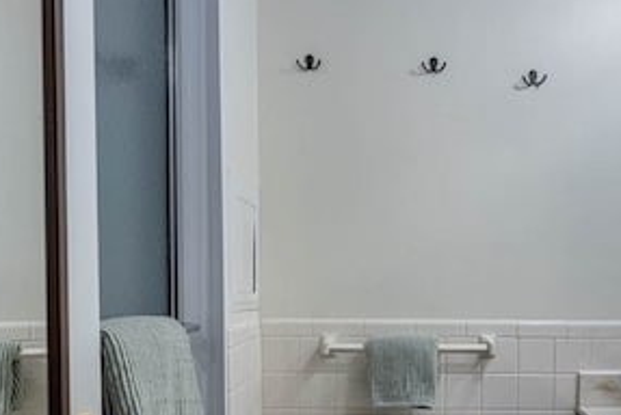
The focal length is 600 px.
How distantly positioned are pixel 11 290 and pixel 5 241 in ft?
0.20

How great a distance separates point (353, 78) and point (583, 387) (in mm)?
1156

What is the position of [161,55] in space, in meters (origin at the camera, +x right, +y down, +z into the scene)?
(-0.33, -0.34, 1.56)

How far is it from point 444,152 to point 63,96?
1.17 meters

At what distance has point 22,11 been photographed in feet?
2.80

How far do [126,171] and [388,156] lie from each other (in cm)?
79

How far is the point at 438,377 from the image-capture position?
5.52 feet

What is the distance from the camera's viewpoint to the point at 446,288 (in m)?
1.75

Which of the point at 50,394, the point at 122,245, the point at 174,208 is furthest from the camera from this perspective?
the point at 174,208

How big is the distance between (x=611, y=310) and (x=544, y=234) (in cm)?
31

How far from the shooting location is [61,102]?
871mm

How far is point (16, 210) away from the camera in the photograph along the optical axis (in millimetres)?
815

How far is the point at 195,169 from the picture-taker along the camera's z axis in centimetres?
154

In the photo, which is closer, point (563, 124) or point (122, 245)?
point (122, 245)

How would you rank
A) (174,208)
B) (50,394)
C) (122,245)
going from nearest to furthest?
(50,394)
(122,245)
(174,208)

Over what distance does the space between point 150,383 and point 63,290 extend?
0.26 meters

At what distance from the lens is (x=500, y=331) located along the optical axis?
5.57ft

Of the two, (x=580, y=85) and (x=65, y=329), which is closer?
(x=65, y=329)

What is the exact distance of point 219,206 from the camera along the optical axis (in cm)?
151

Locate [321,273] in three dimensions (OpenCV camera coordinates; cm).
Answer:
(4, 21, 182)

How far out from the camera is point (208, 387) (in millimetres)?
1467

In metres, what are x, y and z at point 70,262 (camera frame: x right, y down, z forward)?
(-0.31, 0.08, 0.86)

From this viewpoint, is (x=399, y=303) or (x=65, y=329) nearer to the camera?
(x=65, y=329)
